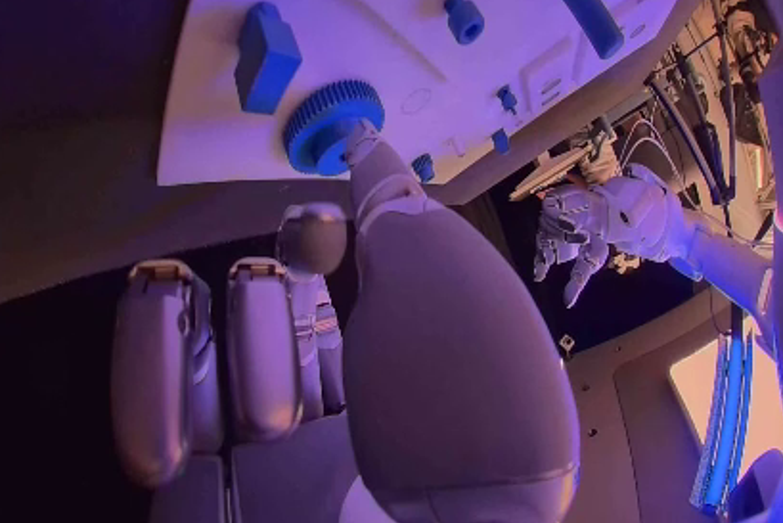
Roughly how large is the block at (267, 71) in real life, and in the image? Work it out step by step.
Actual size ≈ 3.2 cm
Edge pixels: (262, 114), (275, 6)
Size in pixels = sqrt((275 - 262)^2 + (114 - 6)^2) = 109 px
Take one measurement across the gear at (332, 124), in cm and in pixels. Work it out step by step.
Actual size ≈ 5.6 cm
Edge pixels: (296, 170), (368, 82)
Size in pixels = sqrt((368 - 296)^2 + (170 - 82)^2) = 114 px
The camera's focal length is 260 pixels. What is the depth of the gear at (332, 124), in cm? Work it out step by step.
Depth = focal length * actual size / size in pixels = 260 * 5.6 / 114 = 12.8 cm
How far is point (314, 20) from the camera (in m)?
0.08
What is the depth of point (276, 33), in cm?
6.6
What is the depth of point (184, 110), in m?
0.09
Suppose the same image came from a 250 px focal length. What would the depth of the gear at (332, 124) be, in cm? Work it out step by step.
Depth = focal length * actual size / size in pixels = 250 * 5.6 / 114 = 12.3 cm
